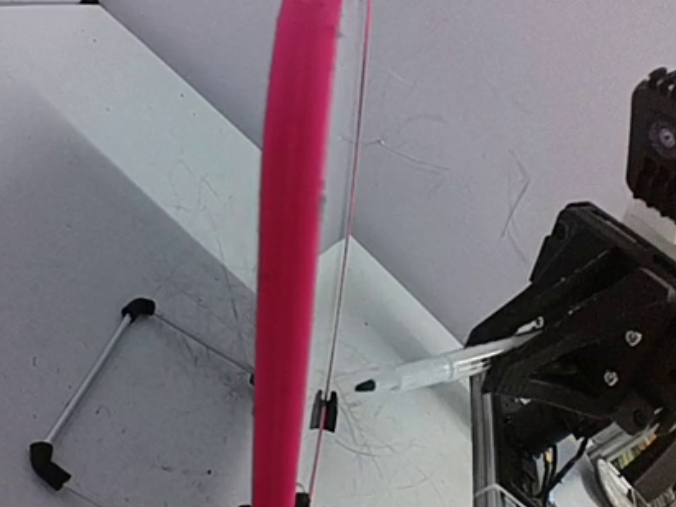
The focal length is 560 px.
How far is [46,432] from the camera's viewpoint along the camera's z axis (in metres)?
0.246

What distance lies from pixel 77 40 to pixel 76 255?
34.3 cm

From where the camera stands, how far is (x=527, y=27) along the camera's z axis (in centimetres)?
62.4

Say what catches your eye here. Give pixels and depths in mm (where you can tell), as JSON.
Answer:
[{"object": "marker", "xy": [437, 369], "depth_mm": 180}, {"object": "wire stand", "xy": [102, 363]}]

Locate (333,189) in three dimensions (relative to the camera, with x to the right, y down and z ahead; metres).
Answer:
(-0.005, -0.084, 0.731)

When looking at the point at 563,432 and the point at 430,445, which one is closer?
the point at 430,445

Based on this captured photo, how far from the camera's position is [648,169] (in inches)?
7.77

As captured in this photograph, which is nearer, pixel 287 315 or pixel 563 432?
pixel 287 315

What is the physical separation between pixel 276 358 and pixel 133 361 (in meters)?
0.287

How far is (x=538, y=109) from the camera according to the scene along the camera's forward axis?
0.655 meters

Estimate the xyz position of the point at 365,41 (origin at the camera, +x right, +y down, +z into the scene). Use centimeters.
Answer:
(3.8, -26.4, 66.7)

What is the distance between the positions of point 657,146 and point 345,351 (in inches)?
14.86

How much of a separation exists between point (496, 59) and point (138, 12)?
0.485 metres

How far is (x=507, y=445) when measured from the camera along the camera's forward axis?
608 mm

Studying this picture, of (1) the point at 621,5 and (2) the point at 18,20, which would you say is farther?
(1) the point at 621,5

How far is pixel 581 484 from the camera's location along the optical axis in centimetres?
73.8

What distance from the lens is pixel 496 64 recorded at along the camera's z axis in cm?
64.8

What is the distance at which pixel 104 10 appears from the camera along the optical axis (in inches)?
26.39
